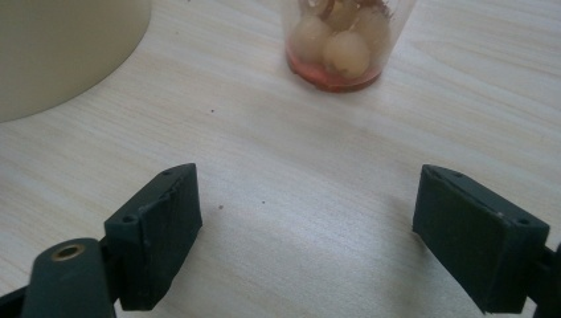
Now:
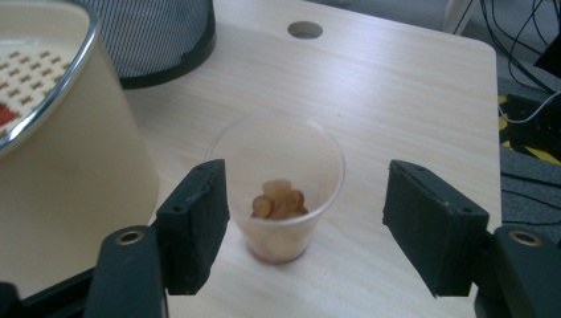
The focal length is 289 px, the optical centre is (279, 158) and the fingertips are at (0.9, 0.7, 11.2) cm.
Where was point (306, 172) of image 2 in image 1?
out of view
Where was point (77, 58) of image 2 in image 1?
out of view
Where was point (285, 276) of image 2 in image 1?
[351, 109]
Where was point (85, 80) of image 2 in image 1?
out of view
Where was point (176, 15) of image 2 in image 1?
out of view
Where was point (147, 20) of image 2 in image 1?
out of view
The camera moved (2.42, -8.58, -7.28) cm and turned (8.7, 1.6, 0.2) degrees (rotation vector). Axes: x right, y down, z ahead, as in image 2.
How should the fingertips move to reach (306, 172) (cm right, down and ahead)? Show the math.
In image 1: out of view, so can't triangulate
Depth ≈ 19.7 cm
Right of the camera = (x - centre x) * depth / focal length = (306 - 279) * 19.7 / 289 = 1.8 cm
Down from the camera = (y - centre y) * depth / focal length = (172 - 158) * 19.7 / 289 = 1.0 cm
Offset = (right, down, depth) - fingertips = (1.8, 1.0, 19.7) - (0.9, 0.7, 11.2) = (0.9, 0.3, 8.5) cm
Between the fingers? no
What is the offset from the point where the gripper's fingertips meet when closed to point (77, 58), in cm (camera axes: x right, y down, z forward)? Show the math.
In image 1: out of view, so can't triangulate
Depth ≈ 13.6 cm
Right of the camera ≈ -9.7 cm
Down from the camera ≈ -4.8 cm
Offset = (right, down, depth) - fingertips = (-9.7, -4.8, 13.6) - (0.9, 0.7, 11.2) = (-10.6, -5.5, 2.4) cm
Between the fingers? no
